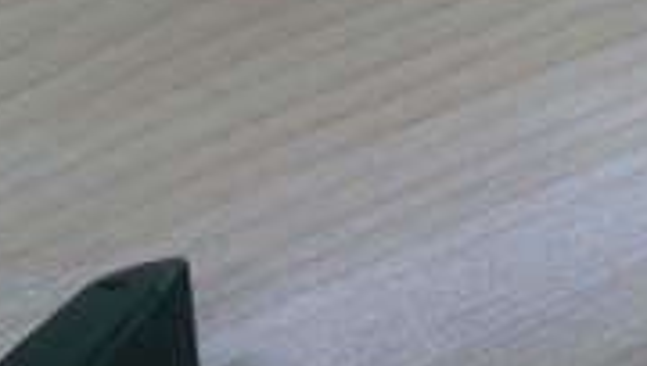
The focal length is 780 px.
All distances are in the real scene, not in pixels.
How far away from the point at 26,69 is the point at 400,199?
0.226 ft

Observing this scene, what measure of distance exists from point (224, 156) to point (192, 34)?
27 mm

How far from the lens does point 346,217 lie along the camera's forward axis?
0.119 metres

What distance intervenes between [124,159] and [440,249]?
52mm

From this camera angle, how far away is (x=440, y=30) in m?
0.139

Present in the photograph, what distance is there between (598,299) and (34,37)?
10.6 cm

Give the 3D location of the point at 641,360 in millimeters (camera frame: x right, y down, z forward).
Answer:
(44, 24, 102)

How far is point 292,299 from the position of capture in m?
0.113

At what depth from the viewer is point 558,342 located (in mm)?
105

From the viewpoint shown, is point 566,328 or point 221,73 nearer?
point 566,328

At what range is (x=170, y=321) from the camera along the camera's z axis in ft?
0.276

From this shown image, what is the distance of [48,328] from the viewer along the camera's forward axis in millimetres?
76

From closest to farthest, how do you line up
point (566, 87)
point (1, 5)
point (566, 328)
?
point (566, 328), point (566, 87), point (1, 5)

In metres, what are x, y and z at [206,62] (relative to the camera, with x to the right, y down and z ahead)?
(-0.019, -0.020, 0.139)

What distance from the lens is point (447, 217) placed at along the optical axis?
0.118 meters

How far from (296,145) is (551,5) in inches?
2.10

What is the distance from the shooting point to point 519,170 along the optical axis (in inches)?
4.76

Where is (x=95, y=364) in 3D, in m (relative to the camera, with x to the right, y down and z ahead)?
(-0.020, 0.016, 0.070)

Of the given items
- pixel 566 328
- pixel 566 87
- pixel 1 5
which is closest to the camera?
pixel 566 328

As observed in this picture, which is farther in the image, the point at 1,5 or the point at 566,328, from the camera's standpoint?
the point at 1,5

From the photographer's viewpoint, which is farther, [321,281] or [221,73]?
[221,73]

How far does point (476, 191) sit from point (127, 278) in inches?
2.20

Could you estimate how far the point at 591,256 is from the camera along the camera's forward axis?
112 mm
